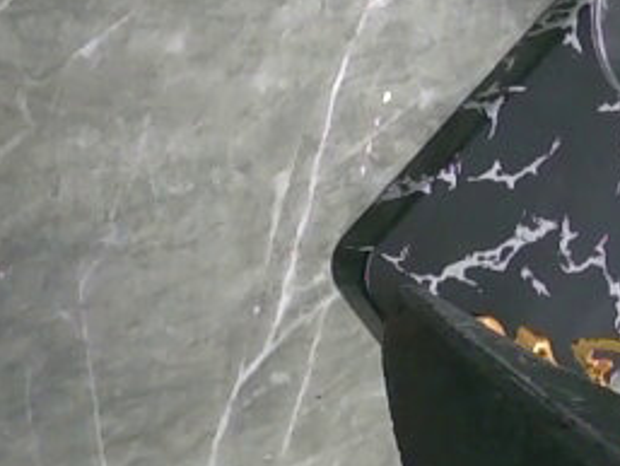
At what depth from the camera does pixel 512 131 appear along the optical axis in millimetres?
381

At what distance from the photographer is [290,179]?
0.349 m

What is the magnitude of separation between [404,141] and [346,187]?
3.1 cm

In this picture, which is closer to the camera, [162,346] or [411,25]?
[162,346]

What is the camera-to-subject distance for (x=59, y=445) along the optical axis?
312 millimetres

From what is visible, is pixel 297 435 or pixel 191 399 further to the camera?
pixel 297 435

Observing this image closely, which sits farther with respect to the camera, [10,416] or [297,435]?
[297,435]

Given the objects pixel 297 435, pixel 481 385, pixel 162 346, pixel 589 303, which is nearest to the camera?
pixel 481 385

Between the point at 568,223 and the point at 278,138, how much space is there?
134 millimetres

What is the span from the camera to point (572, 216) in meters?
0.407

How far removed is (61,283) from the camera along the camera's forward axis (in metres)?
0.303

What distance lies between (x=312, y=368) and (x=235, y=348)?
3.6cm

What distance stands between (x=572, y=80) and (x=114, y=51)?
0.625ft

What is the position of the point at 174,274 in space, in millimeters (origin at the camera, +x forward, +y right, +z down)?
(327, -47, 14)

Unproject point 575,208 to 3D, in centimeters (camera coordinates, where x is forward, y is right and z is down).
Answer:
(40.7, 10.6, -1.0)

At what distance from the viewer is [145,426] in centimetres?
33.0

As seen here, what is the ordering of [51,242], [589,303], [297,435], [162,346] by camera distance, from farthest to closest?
1. [589,303]
2. [297,435]
3. [162,346]
4. [51,242]

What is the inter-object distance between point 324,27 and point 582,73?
4.50 inches

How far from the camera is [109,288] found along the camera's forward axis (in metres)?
0.314

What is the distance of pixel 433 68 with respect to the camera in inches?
14.93

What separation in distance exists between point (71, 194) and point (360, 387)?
0.146 metres

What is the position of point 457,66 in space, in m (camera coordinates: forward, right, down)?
(0.386, 0.057, -0.066)

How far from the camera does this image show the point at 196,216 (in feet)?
1.078
